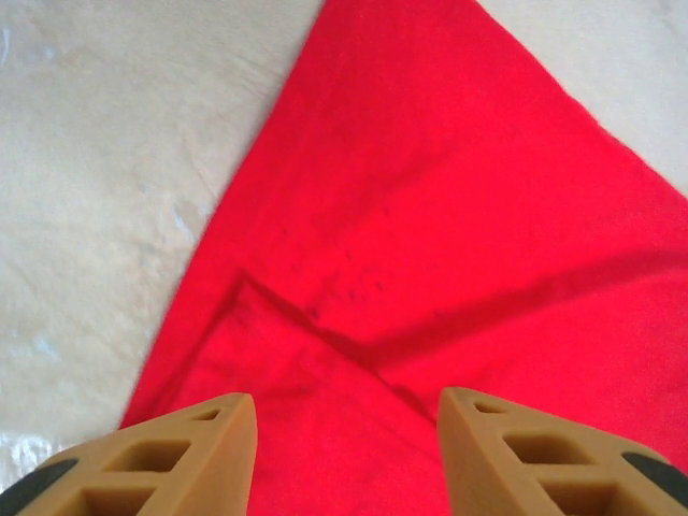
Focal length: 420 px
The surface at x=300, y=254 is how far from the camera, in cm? ~19.1 centimeters
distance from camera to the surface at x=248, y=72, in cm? ~18.0 centimeters
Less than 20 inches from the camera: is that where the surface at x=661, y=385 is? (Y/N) Y
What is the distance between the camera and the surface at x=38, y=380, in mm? ~153 millimeters
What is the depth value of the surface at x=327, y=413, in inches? ~7.8 inches
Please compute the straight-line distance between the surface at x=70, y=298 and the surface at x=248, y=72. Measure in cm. ~11.6 centimeters
